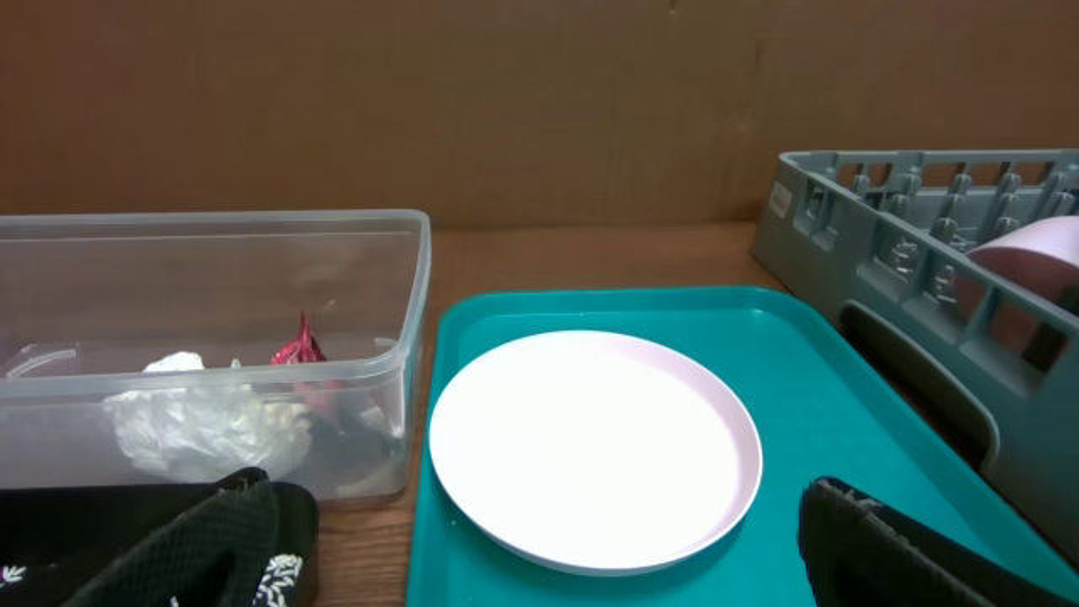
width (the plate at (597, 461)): 17.9 cm
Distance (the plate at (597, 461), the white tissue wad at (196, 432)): 20.1 cm
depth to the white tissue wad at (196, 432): 24.4 cm
